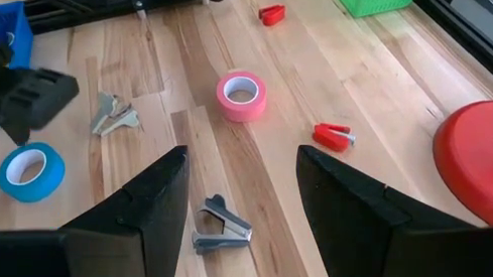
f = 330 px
Aligning the TCP with the blue tape roll located at (30, 191) requires a shift to the left.
The gap between the jaw tips and the pink tape roll located at (238, 111) is about two hundred seventy-four millimetres.
The along-axis distance from the fingertips to the blue tape roll located at (30, 191) works out to one hundred ninety millimetres.
